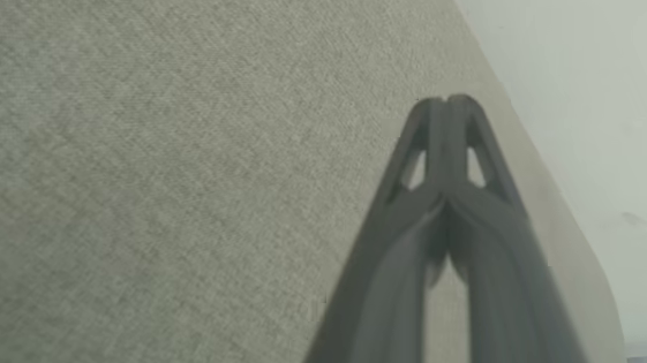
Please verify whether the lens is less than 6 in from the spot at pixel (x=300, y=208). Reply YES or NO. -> NO
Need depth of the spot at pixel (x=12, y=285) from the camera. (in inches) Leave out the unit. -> 6.3
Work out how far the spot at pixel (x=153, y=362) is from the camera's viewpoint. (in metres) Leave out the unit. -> 0.186
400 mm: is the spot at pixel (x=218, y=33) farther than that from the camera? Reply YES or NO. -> NO
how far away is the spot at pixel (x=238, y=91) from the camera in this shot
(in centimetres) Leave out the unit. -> 21.9
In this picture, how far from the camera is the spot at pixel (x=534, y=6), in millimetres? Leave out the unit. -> 634
